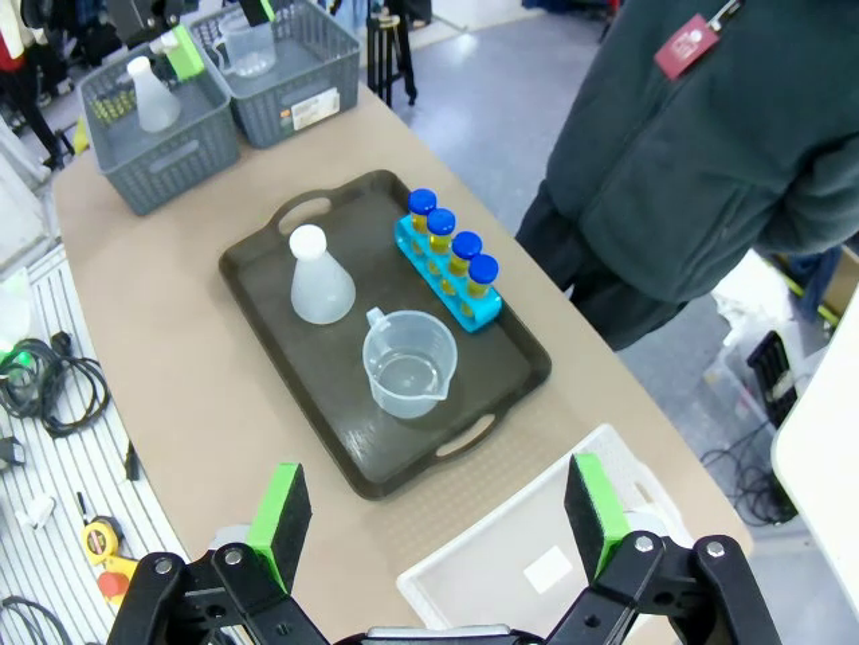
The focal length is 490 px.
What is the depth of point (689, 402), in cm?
158.2
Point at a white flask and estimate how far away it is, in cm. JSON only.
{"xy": [324, 288], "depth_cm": 56.0}
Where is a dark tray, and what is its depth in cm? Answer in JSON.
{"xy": [380, 450], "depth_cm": 56.1}
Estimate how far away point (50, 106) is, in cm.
190.0
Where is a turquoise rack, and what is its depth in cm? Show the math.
Location: (473, 312)
Endpoints: (405, 216), (489, 321)
Apparent size = sqrt((489 - 405)^2 + (321 - 216)^2) = 134 px
True size ≈ 17.6 cm
Depth = focal length * true size / apparent size = 490 * 17.6 / 134 = 64.4 cm
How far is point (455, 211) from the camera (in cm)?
70.4
